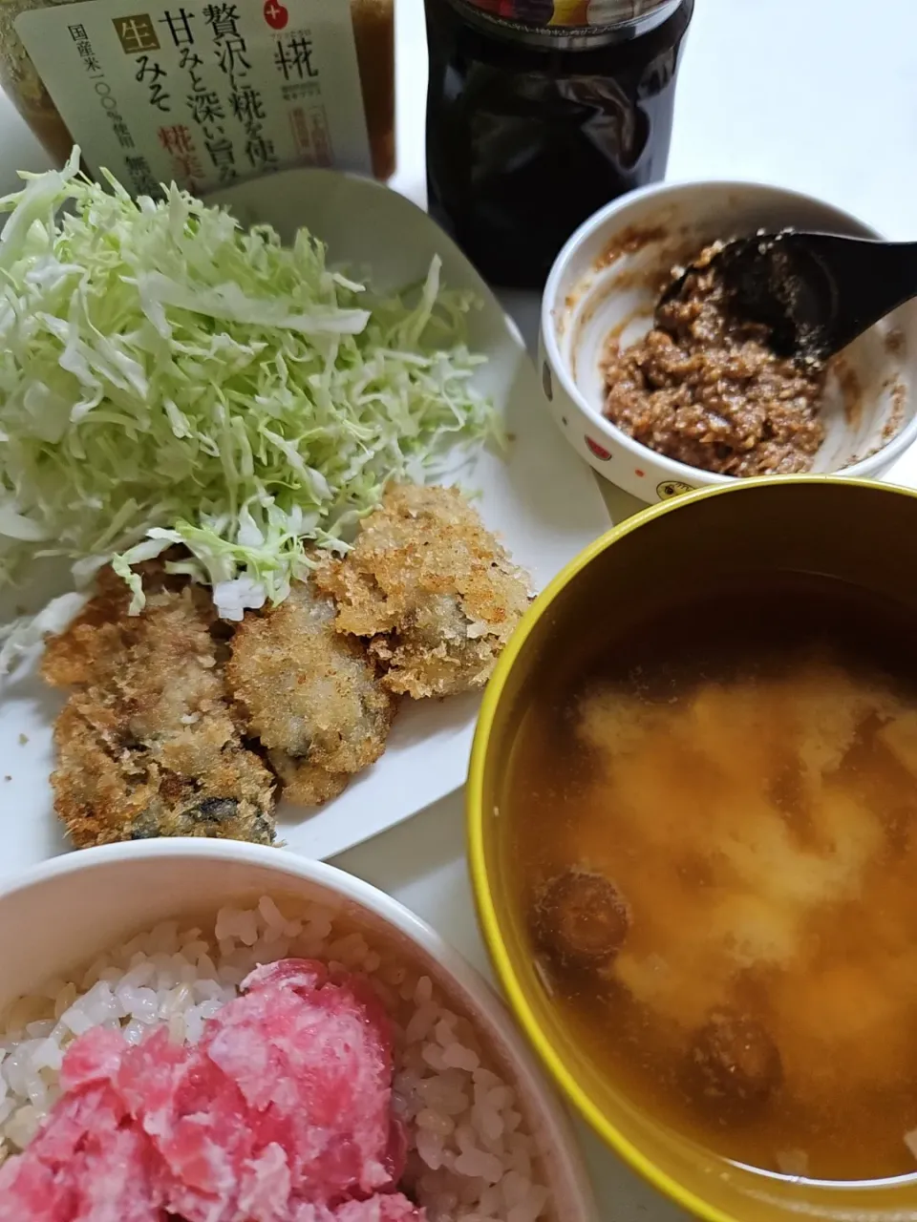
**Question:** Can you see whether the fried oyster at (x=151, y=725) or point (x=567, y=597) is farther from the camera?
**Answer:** It would be the fried oyster at (x=151, y=725).

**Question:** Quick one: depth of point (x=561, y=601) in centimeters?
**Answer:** I'd say 29.9 cm.

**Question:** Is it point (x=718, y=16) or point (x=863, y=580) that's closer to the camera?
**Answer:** Point (x=863, y=580), I think.

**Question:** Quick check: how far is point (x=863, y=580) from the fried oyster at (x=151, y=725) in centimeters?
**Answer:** 15.2 cm or so.

